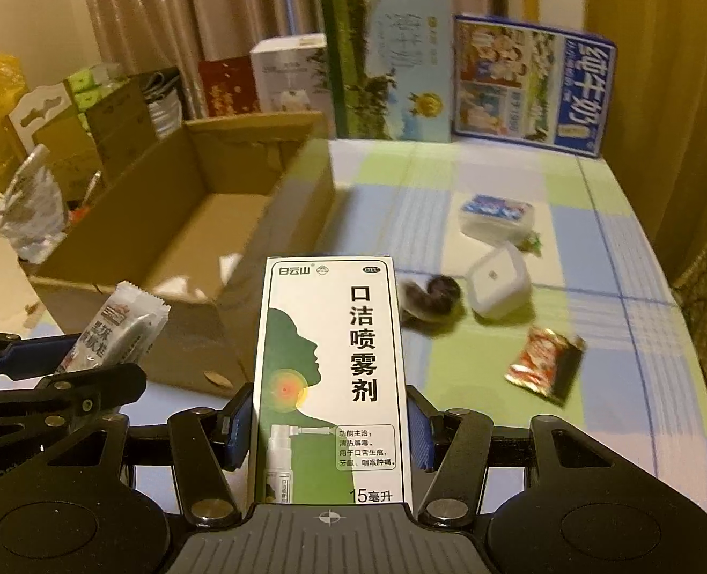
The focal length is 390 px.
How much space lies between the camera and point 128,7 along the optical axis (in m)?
1.319

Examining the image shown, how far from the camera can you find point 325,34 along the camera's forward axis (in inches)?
21.82

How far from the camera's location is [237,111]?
69.0 centimetres

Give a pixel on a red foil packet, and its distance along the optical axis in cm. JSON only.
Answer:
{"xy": [545, 363], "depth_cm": 32.8}

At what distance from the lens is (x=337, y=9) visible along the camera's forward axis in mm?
520

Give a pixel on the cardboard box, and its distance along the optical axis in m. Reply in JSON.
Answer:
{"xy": [180, 243], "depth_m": 0.509}

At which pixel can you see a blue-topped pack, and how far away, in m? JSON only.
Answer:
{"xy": [496, 213], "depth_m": 0.446}

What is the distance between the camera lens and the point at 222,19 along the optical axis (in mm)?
1332

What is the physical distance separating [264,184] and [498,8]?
1.267 meters

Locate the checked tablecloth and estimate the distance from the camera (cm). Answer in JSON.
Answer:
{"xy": [598, 248], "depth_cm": 45.3}

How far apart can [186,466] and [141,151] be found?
1542mm

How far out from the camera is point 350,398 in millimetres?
126

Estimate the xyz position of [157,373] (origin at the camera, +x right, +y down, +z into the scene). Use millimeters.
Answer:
(-180, 80, 333)

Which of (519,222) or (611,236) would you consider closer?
(519,222)

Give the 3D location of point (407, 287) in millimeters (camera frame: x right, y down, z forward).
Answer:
(51, 0, 381)

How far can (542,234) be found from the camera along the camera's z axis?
0.478 meters

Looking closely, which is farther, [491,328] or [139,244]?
[139,244]

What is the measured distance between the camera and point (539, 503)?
0.181 ft

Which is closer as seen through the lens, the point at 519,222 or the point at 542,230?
the point at 519,222

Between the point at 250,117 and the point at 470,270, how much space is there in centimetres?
34.1

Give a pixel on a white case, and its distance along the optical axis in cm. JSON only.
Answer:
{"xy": [499, 283], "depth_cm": 36.8}

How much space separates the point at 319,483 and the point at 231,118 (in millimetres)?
504
